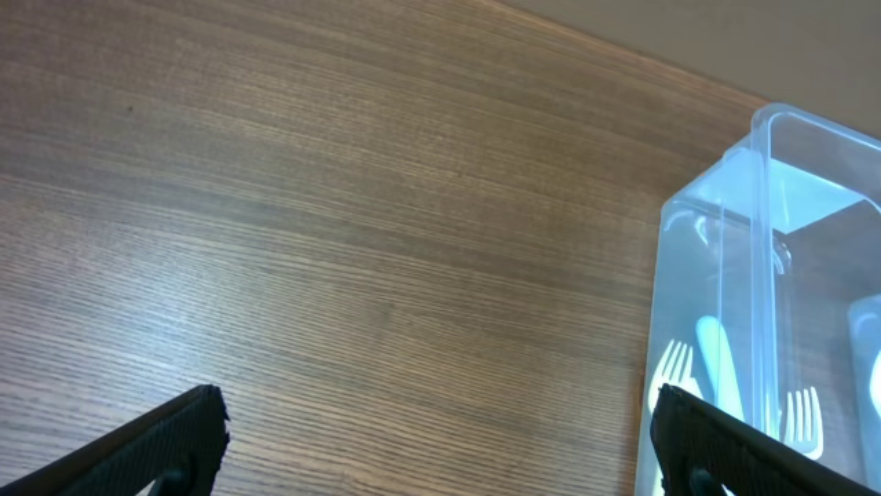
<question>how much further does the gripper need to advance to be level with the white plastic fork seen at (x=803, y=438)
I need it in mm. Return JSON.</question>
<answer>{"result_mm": 135}</answer>
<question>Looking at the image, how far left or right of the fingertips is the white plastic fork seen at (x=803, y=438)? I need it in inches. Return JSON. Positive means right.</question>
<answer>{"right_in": 9.3}</answer>
